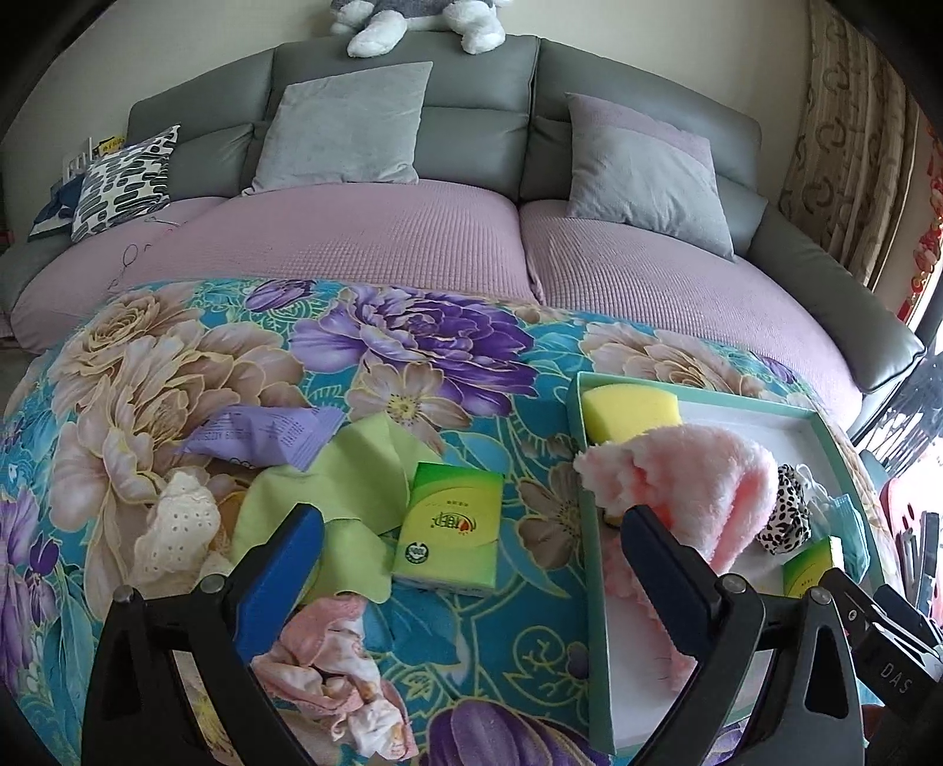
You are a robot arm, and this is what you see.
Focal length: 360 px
the green tissue pack seen at (451, 534) physical width: 0.046 m.
line length the crumpled pink patterned cloth seen at (336, 660) to the purple packet seen at (266, 439): 0.116 m.
nearest to cam (the green tissue pack seen at (451, 534)|the grey sofa seen at (472, 118)): The green tissue pack.
nearer to lens (the crumpled pink patterned cloth seen at (336, 660) / the green cloth seen at (348, 484)): The crumpled pink patterned cloth.
